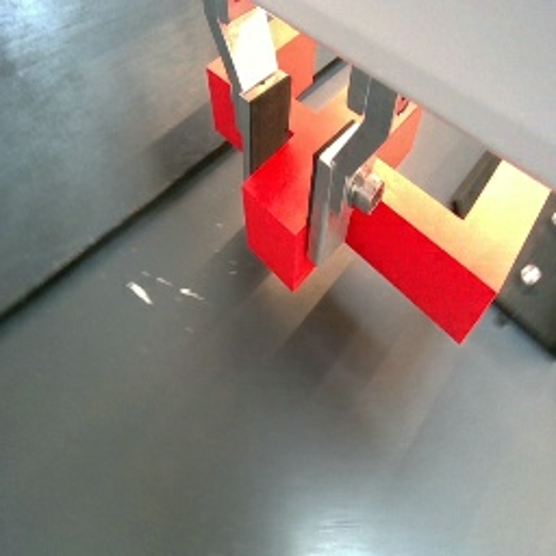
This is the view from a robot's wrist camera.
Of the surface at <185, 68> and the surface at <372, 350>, the surface at <185, 68> is higher.
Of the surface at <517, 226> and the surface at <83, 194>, the surface at <517, 226> is higher.
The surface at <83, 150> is 0.036 m above the table.
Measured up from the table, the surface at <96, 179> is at 0.026 m.
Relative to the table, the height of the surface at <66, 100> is 0.052 m.
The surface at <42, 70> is 0.064 m above the table.
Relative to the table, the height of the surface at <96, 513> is 0.000 m.
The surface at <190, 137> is 0.019 m above the table.
